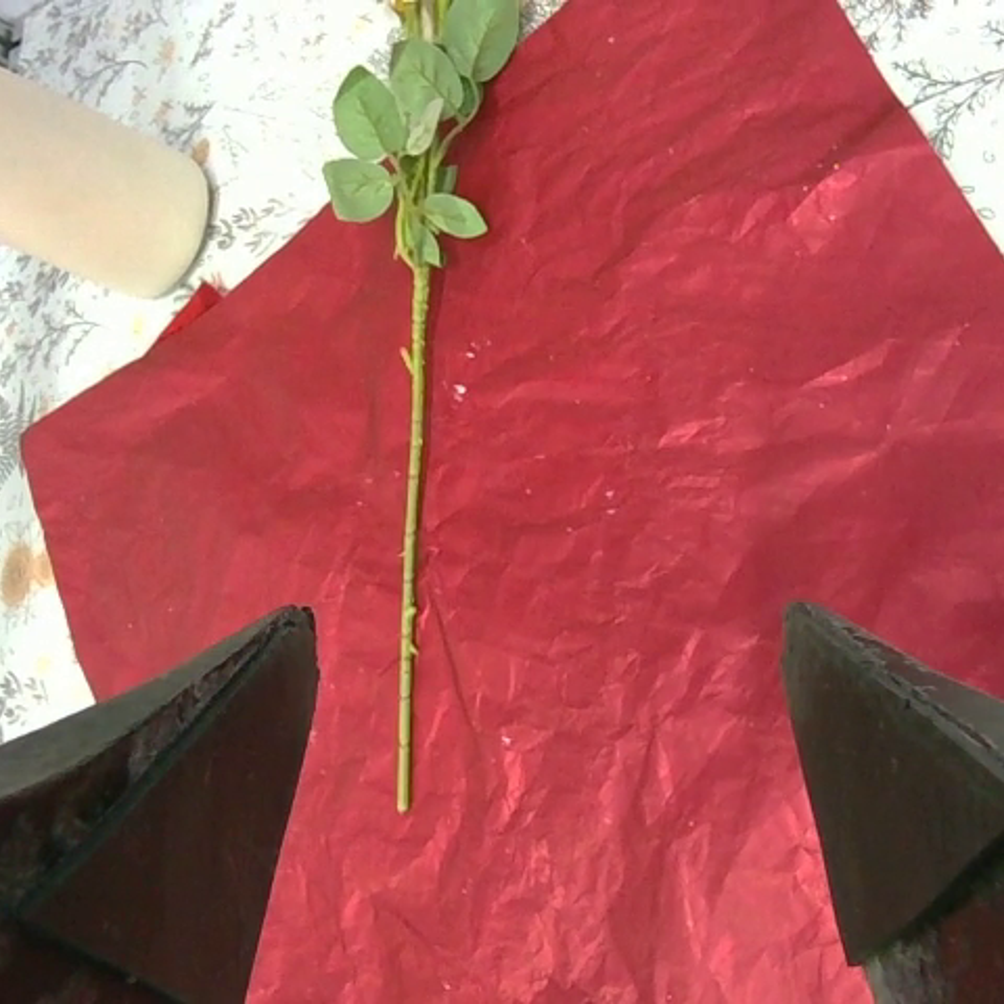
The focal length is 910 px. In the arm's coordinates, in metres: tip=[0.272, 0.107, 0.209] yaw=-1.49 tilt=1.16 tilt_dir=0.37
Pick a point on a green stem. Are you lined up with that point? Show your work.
Green stem: pixel (423, 272)
Spot straight below the gripper: (871, 658)
Gap right in the picture ≈ -0.192 m
Gap up in the picture ≈ 0.188 m
Picture right, in the arm's axes = (cos(yaw), sin(yaw)) = (cos(-1.49), sin(-1.49)) = (0.081, -0.997)
Picture up, in the arm's axes = (-sin(yaw), cos(yaw)) = (0.997, 0.081)
Move = gap right × picture right + gap up × picture up = -0.192 × (0.081, -0.997) + 0.188 × (0.997, 0.081) = (0.172, 0.207) m
Target = tip + move = (0.272, 0.107) + (0.172, 0.207) = (0.444, 0.314) m
Distance to move = √(0.172² + 0.207²) = 0.269 m
Lined up (within 0.02 m)? 0.269 ≥ 0.02, so no
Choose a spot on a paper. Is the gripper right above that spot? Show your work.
Paper: pixel (768, 417)
Spot straight below the gripper: (871, 658)
Gap right in the picture ≈ -0.032 m
Gap up in the picture ≈ 0.092 m
Picture right, in the arm's axes = (cos(yaw), sin(yaw)) = (cos(-1.49), sin(-1.49)) = (0.081, -0.997)
Picture up, in the arm's axes = (-sin(yaw), cos(yaw)) = (0.997, 0.081)
Move = gap right × picture right + gap up × picture up = -0.032 × (0.081, -0.997) + 0.092 × (0.997, 0.081) = (0.089, 0.039) m
Target = tip + move = (0.272, 0.107) + (0.089, 0.039) = (0.361, 0.146) m
Distance to move = √(0.089² + 0.039²) = 0.097 m
Lined up (within 0.02 m)? 0.097 ≥ 0.02, so no
